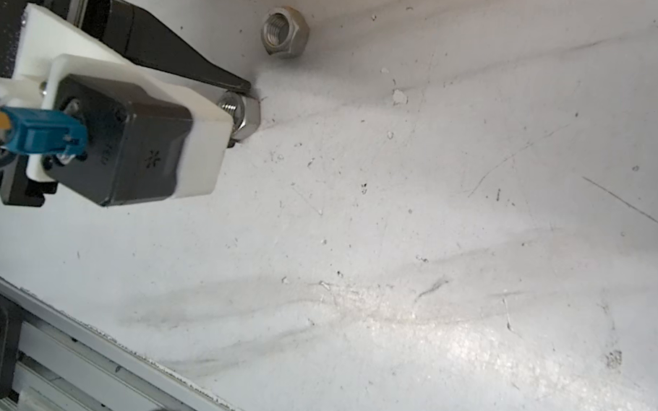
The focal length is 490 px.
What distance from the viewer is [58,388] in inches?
16.08

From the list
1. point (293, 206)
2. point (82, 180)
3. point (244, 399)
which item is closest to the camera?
point (82, 180)

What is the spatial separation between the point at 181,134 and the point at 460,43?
0.427 feet

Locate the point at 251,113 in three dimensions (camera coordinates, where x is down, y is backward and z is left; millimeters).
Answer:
(-50, -285, 42)

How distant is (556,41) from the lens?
0.194 m

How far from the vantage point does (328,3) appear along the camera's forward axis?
0.261 m

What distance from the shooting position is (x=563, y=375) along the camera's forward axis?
0.201 metres

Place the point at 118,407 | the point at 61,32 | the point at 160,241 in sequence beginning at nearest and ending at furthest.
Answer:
the point at 61,32 < the point at 160,241 < the point at 118,407

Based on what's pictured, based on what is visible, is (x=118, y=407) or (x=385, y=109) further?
(x=118, y=407)

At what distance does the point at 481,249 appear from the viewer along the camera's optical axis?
0.219m

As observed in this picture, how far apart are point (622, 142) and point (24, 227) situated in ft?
1.380

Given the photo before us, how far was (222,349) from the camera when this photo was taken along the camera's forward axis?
0.313 metres

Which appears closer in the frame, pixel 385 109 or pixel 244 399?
pixel 385 109

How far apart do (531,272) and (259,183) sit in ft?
0.521

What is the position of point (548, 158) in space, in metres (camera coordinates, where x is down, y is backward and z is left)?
(-0.019, -0.199, -0.097)

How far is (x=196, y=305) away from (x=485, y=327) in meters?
0.183

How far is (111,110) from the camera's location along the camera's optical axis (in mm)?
158

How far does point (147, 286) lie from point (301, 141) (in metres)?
0.147

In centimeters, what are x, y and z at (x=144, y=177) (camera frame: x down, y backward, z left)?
(-0.9, -16.9, 5.7)

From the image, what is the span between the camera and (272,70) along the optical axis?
0.284 meters

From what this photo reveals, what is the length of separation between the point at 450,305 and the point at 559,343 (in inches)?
2.02

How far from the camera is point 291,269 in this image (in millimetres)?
282

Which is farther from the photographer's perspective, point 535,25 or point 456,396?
point 456,396
